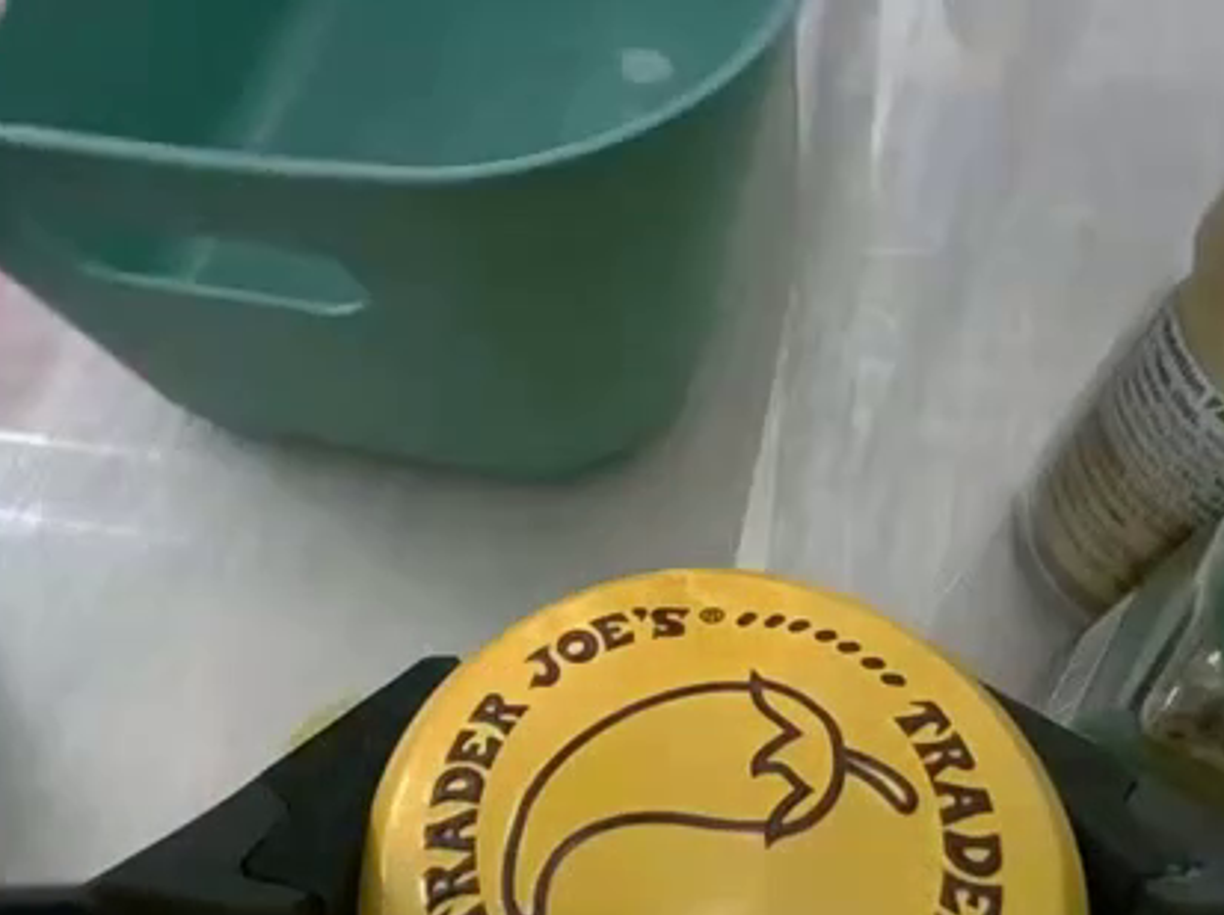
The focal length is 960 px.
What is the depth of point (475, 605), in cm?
23.7
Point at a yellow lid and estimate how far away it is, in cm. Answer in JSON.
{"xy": [724, 857], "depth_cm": 6.2}
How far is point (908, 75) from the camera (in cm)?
30.2
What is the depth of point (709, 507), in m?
0.244
